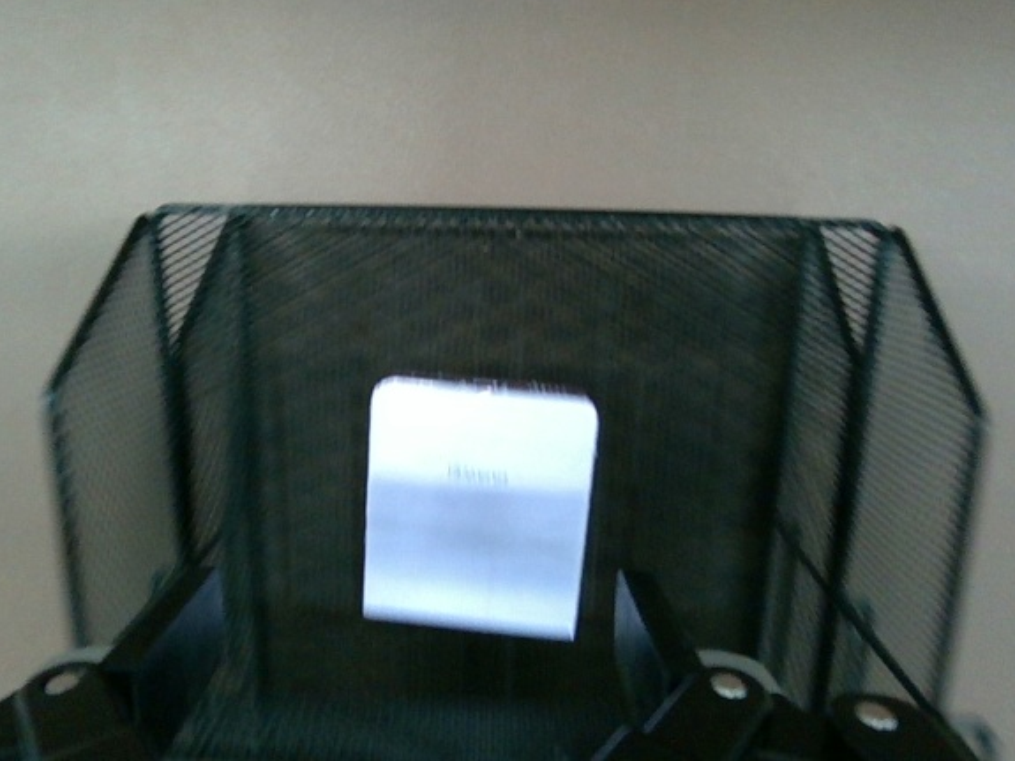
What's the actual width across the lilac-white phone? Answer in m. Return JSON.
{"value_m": 0.076}

